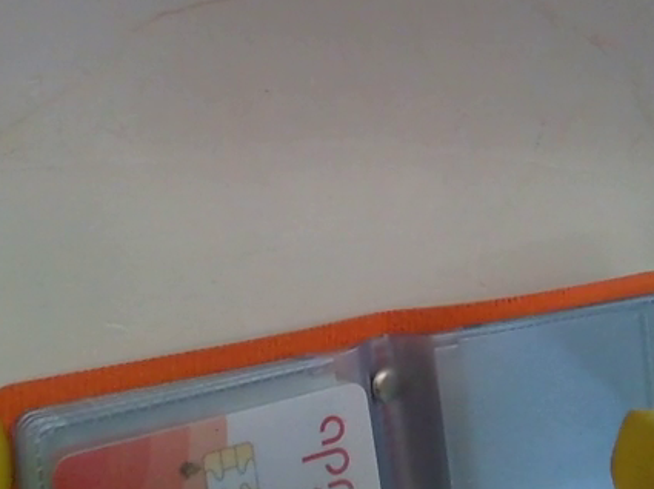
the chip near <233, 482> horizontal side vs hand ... left
